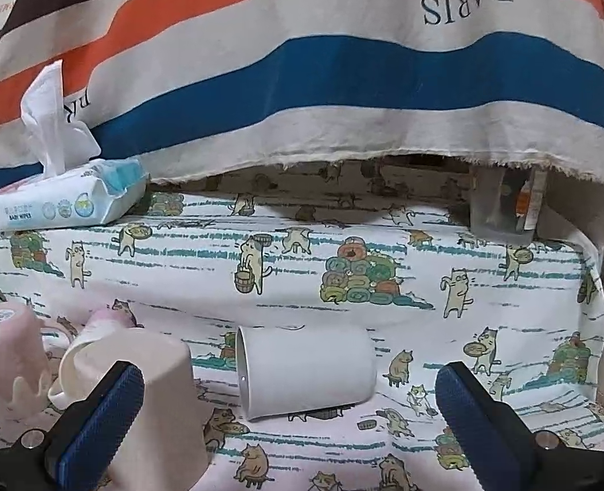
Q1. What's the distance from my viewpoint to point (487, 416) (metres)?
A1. 0.073 m

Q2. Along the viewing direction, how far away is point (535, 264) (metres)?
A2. 0.315 m

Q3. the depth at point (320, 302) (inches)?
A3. 12.6 in

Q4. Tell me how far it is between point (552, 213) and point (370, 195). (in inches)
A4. 9.7 in

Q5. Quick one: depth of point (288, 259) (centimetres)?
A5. 32.0 cm

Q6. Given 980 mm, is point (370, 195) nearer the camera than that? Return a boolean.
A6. true

